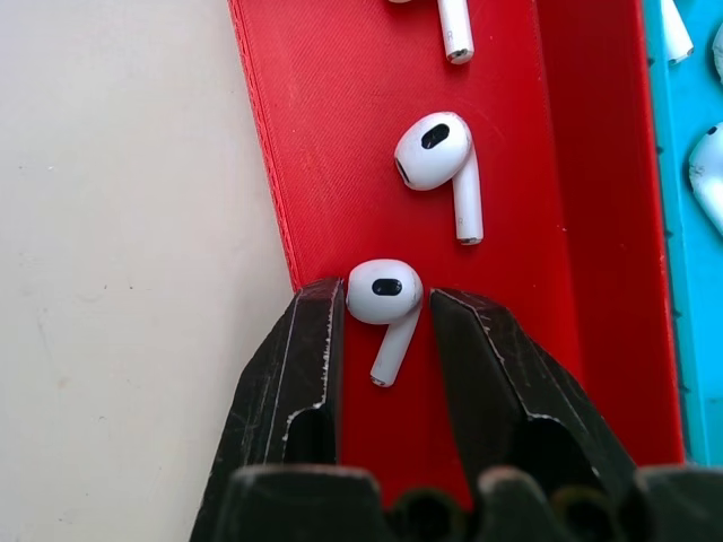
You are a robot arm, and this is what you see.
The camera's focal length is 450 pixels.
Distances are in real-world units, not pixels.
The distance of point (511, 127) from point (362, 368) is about 68 millimeters.
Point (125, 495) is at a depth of 112 millimeters.
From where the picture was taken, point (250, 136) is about 105 millimeters away.
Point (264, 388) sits 63 millimeters from the camera.
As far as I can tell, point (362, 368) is 109 millimeters from the camera.
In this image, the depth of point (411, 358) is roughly 109 millimeters.
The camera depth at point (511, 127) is 105 millimeters.
